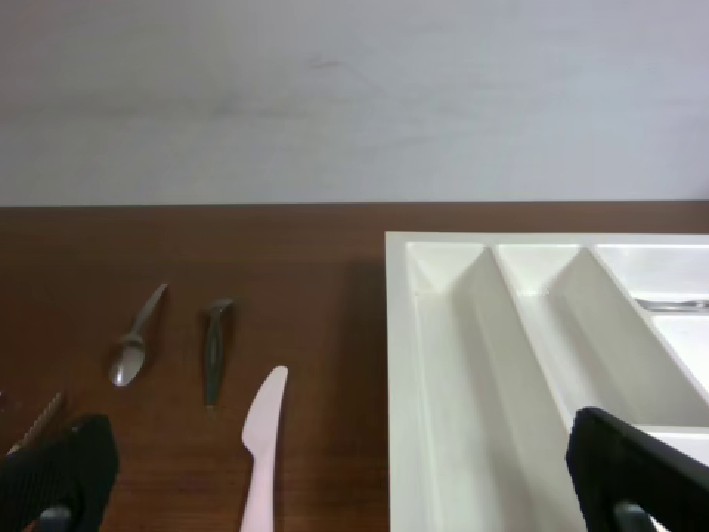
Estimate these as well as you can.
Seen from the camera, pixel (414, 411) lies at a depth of 24.8 cm.
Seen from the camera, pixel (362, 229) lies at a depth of 55.0 cm.
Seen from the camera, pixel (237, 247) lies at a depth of 51.7 cm.
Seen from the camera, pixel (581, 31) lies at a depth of 52.6 cm.
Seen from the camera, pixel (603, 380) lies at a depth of 34.9 cm.
